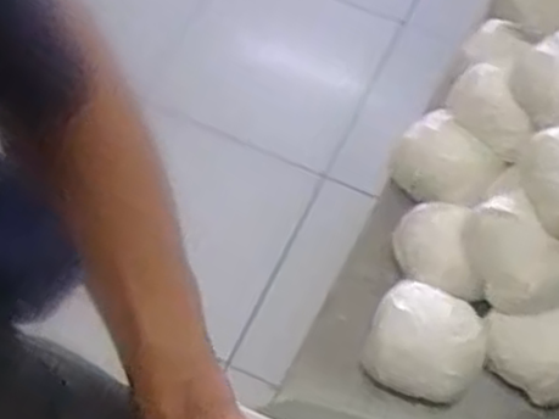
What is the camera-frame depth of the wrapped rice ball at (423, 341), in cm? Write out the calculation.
Opposite edges: (371, 322), (482, 366)
True size parallel to the image plane ~ 8.4 cm
Size in the image = sqrt((482 - 371)**2 + (366 - 322)**2) = 119 px
Focal length ~ 900 px
Distance from the camera = focal length * true size / size in the image = 900 * 8.4 / 119 = 63.5 cm
